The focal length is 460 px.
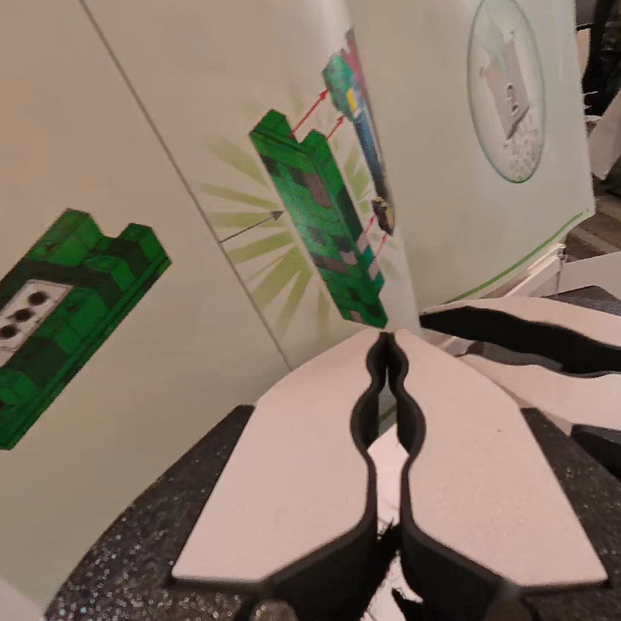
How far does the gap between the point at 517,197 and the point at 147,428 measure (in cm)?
21.7

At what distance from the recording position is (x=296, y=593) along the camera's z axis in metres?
0.06

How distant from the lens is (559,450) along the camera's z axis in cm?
7.6

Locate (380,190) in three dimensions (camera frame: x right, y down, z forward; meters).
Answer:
(0.023, -0.035, 0.142)

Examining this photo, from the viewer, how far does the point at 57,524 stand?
0.12 m

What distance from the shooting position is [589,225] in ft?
7.62

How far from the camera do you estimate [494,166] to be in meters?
0.23

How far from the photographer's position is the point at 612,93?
104.34 inches

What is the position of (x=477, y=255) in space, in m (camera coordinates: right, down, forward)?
(0.086, -0.027, 0.225)

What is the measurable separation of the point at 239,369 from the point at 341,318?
0.107 ft

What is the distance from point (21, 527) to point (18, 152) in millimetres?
85

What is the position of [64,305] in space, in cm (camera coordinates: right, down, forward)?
(-5.4, 0.0, 11.6)

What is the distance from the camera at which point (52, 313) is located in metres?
0.12

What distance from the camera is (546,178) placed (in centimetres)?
26.2

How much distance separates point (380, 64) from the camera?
18.3 cm
